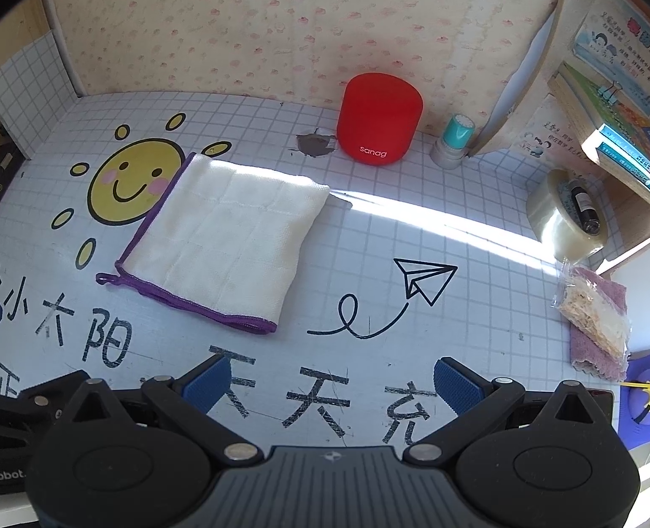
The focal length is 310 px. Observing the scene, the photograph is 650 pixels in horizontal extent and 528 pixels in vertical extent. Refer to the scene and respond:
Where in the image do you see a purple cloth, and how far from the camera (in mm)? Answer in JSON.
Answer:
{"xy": [586, 355], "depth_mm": 222}

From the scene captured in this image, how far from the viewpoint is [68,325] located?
20.9 centimetres

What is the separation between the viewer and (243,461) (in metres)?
0.051

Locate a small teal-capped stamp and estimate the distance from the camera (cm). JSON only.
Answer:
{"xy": [454, 139], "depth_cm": 29.6}

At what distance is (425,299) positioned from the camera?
0.845ft

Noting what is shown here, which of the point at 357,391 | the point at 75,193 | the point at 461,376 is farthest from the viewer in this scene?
the point at 75,193

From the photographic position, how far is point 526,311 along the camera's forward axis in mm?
263

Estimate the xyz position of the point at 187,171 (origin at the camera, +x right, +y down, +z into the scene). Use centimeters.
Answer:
(-12.6, -8.6, 26.2)

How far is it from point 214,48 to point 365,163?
0.228 metres

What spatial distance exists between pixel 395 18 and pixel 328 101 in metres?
0.138

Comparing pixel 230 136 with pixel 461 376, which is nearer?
pixel 461 376

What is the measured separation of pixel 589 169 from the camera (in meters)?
0.278

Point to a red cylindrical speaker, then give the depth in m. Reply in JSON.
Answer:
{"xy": [380, 118], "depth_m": 0.259}

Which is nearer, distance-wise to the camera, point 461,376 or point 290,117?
point 461,376

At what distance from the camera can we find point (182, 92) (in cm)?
34.7

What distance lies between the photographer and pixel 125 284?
226 millimetres

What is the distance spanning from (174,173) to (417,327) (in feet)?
0.901

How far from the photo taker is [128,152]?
11.62 inches

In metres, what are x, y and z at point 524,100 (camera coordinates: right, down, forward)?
(0.203, -0.173, 0.244)

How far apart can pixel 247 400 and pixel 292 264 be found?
0.108 meters
